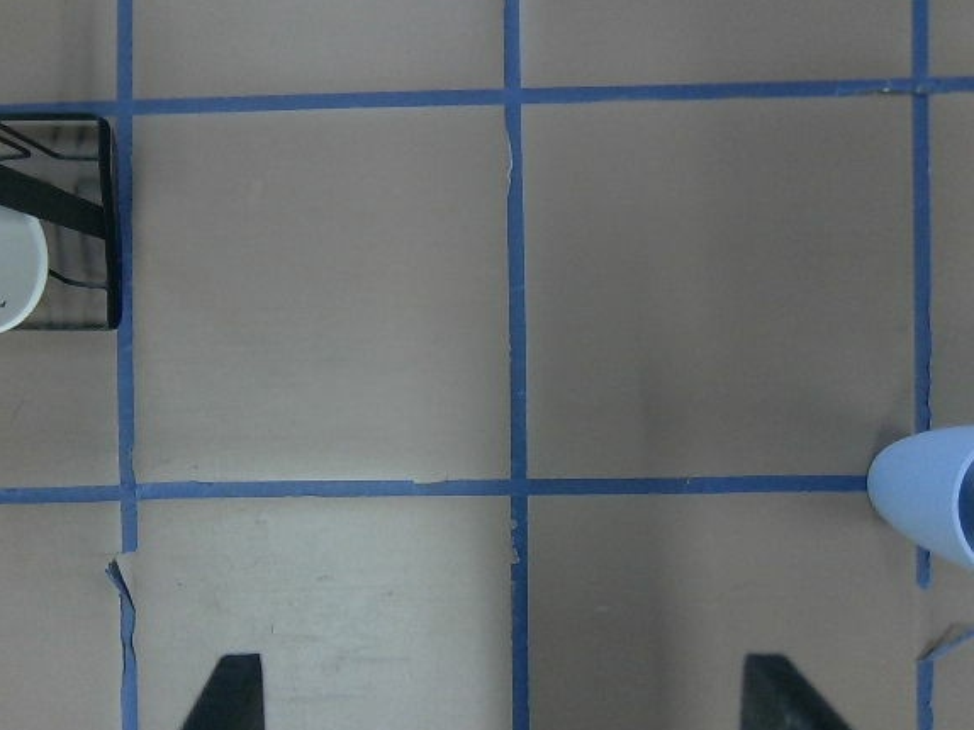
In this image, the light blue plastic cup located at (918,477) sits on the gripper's right.
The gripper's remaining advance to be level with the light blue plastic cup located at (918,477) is 0.244 m.
